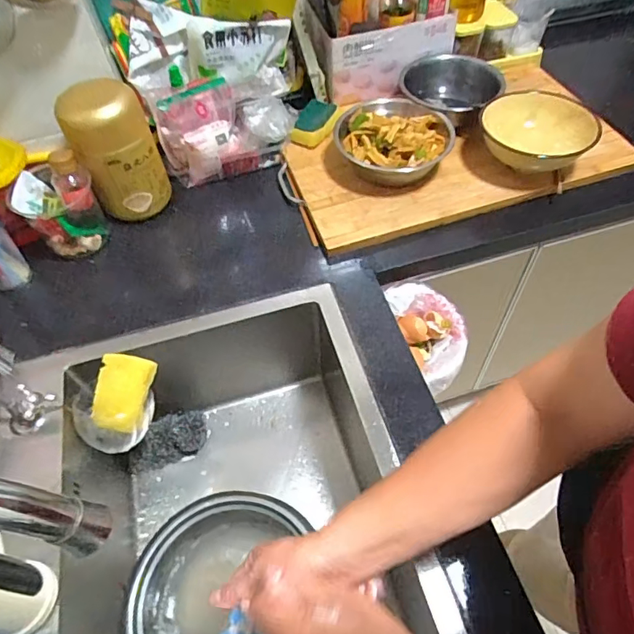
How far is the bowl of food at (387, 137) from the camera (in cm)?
79.7
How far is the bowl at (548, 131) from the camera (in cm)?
78.9
